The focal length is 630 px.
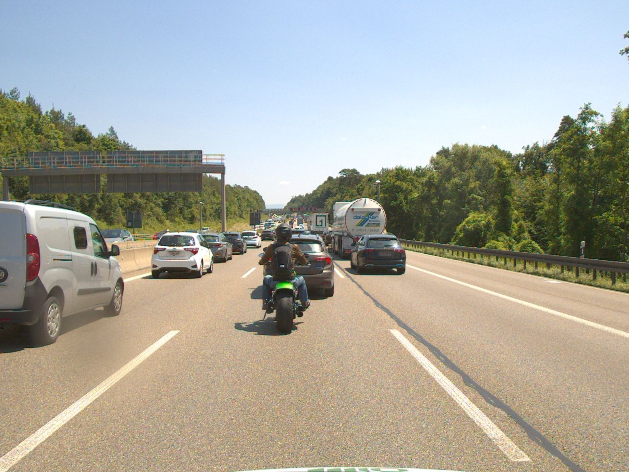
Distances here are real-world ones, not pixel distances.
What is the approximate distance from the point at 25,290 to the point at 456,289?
12.4 m

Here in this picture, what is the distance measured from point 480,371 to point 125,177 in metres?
61.0

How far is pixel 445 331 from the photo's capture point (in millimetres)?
10135

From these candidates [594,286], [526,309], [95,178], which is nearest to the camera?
[526,309]

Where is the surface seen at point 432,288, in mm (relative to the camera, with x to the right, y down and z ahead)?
(3350, 1430, 17937)

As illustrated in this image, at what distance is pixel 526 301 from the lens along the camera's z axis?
14.8m

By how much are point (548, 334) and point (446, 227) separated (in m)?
69.7

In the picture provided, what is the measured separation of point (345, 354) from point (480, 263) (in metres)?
24.7

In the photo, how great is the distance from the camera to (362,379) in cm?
667

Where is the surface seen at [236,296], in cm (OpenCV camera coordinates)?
(-191, 141, 1544)

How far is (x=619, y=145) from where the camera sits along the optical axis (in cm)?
3629

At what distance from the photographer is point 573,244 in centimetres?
4548

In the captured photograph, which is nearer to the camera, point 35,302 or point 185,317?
point 35,302

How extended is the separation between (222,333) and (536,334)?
491cm

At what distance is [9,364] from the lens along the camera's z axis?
7.51 metres

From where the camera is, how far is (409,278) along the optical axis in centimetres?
2193

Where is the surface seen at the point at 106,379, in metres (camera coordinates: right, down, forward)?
(-2.17, 1.43, 6.67)

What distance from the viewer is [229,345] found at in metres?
8.80

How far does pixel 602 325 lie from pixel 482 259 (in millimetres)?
22618

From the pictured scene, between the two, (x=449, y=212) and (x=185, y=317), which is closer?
(x=185, y=317)

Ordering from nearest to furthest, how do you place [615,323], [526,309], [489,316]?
[615,323], [489,316], [526,309]

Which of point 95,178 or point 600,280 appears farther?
point 95,178

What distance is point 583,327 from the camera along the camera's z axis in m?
10.7
